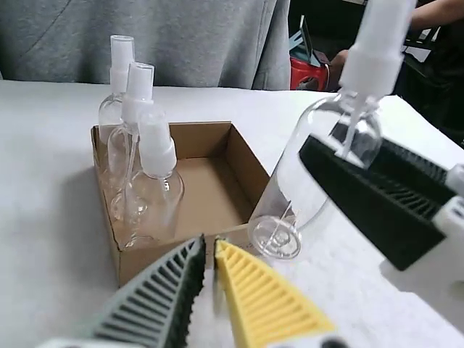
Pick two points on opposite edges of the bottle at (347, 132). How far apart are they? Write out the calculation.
Physical span ≈ 3.9 cm
Edges: (307, 108), (378, 150)
Span in pixels = √((378 - 307)² + (150 - 108)²) = 82 px
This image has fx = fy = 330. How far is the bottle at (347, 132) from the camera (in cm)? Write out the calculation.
Distance from the camera = focal length × physical span / span in pixels = 330 × 3.9 / 82 = 15.7 cm
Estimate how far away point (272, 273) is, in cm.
10.5
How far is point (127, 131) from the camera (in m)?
0.250
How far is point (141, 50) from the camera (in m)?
0.452
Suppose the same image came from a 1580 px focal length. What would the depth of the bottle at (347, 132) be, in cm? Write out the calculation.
Distance from the camera = focal length × physical span / span in pixels = 1580 × 3.9 / 82 = 75.1 cm
